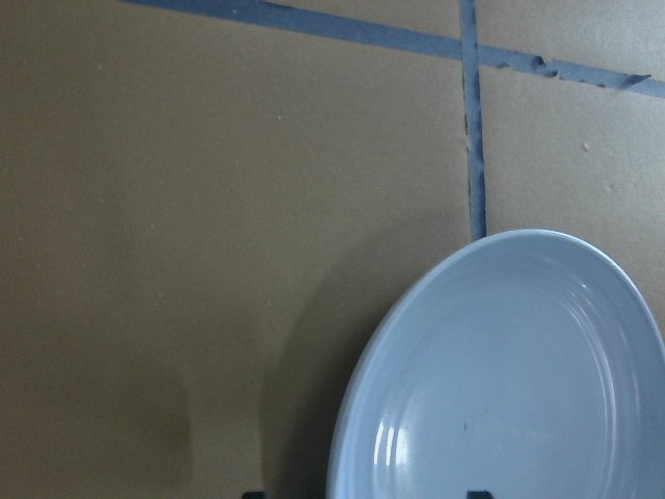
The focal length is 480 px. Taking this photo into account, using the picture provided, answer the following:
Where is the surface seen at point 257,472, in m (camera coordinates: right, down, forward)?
(-0.028, 0.081, 0.178)

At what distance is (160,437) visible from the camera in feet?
0.538

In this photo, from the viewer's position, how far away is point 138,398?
0.162 meters

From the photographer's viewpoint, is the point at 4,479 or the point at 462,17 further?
the point at 462,17

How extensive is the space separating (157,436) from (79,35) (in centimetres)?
13.5

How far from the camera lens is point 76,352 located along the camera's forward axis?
154 mm

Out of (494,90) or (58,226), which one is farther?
(494,90)

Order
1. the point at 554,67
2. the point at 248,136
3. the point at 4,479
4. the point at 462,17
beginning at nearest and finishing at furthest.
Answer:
the point at 4,479
the point at 248,136
the point at 462,17
the point at 554,67

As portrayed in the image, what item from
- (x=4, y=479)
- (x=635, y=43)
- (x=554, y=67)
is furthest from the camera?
(x=635, y=43)

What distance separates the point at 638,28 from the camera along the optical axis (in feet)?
0.950

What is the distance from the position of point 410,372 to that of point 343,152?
0.096 m

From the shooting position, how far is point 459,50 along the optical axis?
228 millimetres

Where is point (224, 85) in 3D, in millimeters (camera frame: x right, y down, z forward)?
(-40, -61, 178)

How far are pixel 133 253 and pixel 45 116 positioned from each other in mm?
50

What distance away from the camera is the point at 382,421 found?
194mm

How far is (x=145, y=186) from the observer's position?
0.165m

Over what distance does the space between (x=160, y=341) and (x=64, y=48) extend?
10.1 centimetres

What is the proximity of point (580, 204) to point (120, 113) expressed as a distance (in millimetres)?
229

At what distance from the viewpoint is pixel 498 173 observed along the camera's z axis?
23.6cm

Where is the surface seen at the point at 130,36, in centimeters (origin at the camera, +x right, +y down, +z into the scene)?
(-6.9, -7.4, 16.5)

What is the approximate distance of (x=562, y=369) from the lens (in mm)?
245

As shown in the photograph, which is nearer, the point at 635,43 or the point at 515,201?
the point at 515,201

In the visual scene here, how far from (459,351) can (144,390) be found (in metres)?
0.131
